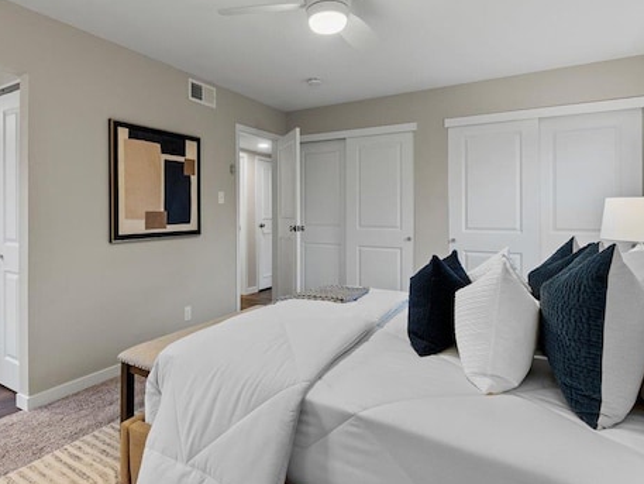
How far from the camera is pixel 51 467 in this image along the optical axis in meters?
1.88

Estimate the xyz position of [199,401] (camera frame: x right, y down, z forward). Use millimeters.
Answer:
(-401, 514, 1346)

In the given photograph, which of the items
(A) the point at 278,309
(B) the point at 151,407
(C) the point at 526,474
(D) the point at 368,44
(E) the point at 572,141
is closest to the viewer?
(C) the point at 526,474

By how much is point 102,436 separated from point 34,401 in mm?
666

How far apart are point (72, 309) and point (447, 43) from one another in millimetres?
3196

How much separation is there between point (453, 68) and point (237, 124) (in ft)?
6.70

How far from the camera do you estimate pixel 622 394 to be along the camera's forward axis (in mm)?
1115

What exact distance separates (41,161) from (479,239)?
3.60 m

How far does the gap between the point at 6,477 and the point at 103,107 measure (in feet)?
7.34

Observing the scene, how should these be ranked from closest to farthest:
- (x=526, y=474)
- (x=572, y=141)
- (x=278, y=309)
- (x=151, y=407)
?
(x=526, y=474) → (x=151, y=407) → (x=278, y=309) → (x=572, y=141)

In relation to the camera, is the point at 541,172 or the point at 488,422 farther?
the point at 541,172

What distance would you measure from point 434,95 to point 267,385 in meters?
3.63

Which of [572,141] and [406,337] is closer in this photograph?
[406,337]

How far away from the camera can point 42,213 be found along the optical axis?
2467 millimetres

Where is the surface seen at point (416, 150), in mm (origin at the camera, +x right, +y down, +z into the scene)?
(923, -919, 4239)

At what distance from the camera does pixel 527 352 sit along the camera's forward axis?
1319 millimetres

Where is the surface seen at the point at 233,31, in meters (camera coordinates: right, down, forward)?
(-0.60, -1.41, 2.71)

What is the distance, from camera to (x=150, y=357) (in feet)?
5.86

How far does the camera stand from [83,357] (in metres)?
2.76

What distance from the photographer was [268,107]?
181 inches

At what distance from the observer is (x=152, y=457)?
4.51 feet

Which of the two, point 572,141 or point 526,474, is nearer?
point 526,474

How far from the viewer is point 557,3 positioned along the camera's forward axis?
2.52m
